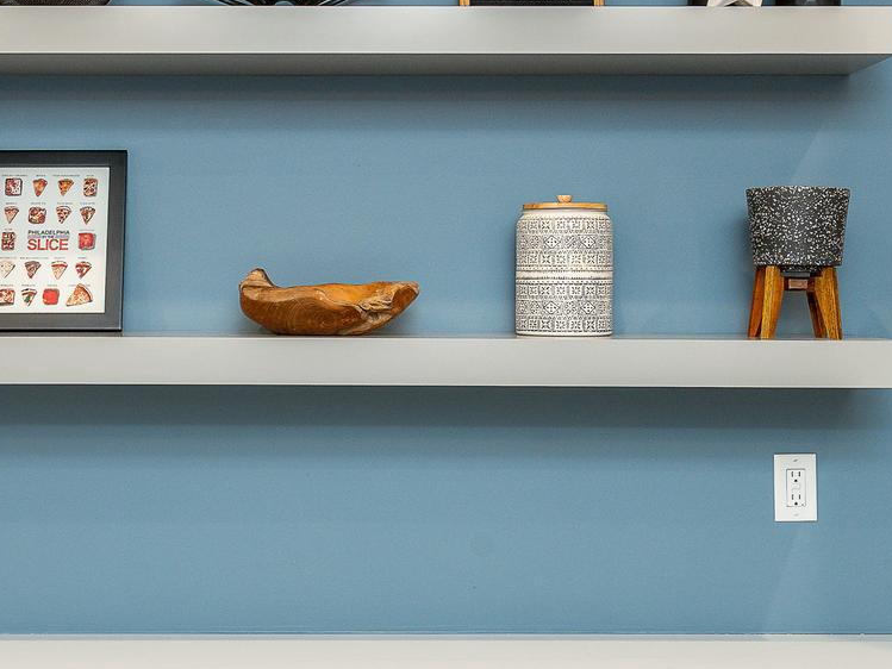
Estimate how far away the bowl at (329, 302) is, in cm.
320.0
